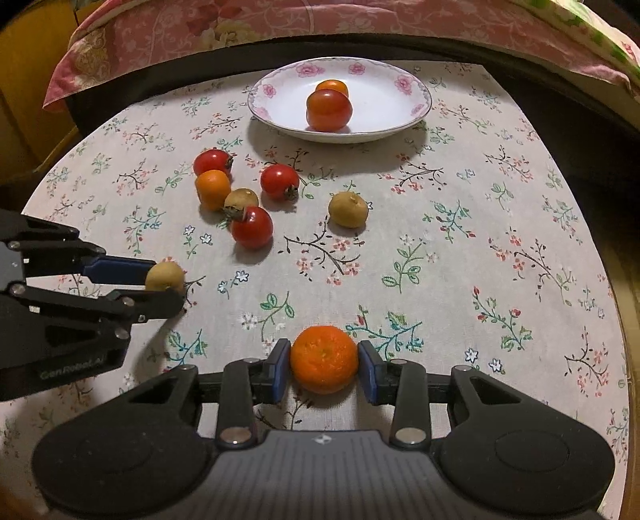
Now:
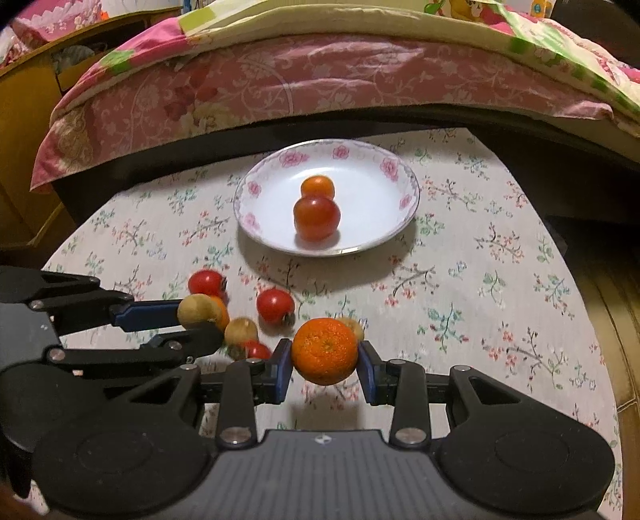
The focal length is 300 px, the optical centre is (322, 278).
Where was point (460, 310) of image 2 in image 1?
[467, 208]
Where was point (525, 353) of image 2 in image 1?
[533, 260]
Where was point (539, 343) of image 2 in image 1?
[547, 256]
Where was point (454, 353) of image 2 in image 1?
[460, 245]
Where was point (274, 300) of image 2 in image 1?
[279, 173]
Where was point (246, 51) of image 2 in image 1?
out of view
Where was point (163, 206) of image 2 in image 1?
[176, 111]
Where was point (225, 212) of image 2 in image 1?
[237, 113]
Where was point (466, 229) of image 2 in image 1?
[476, 145]
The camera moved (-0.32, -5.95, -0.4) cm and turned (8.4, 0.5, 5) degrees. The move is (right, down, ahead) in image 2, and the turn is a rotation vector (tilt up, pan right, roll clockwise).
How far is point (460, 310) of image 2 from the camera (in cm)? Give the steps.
Same point in image 1: (467, 208)
Lens distortion: too large to triangulate
Depth by eye: about 22.5 cm
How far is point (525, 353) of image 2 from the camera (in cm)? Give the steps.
Same point in image 1: (533, 260)
Lens distortion: too large to triangulate
Depth by eye: about 19.4 cm
